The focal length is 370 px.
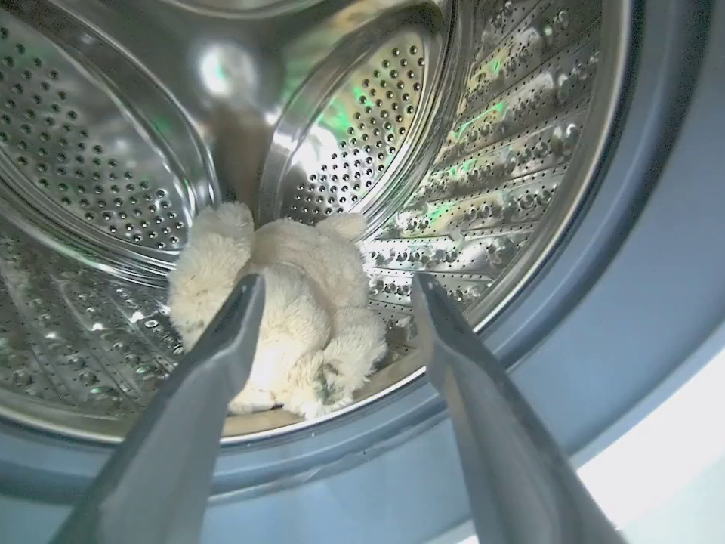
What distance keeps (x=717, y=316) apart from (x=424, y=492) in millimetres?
162

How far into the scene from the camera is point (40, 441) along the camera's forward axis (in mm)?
150

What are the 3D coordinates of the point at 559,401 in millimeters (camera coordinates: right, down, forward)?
(106, 70, 206)

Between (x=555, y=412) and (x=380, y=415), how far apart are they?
0.346 feet

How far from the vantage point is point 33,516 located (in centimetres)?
12.7

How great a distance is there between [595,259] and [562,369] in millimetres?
64

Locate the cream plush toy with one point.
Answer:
[288, 302]

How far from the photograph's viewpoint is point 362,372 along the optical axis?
0.270 meters

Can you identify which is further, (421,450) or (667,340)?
(421,450)

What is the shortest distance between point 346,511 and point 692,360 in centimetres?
18.3

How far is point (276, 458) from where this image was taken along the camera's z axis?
224 millimetres

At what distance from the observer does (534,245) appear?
245 mm

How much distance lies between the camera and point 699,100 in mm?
155

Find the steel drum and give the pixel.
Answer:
(53, 152)

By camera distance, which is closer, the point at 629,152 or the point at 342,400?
the point at 629,152

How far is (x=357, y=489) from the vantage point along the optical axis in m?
0.215

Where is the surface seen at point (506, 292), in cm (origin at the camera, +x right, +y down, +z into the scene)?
(9.6, 1.4, 25.6)

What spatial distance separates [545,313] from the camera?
0.754 ft
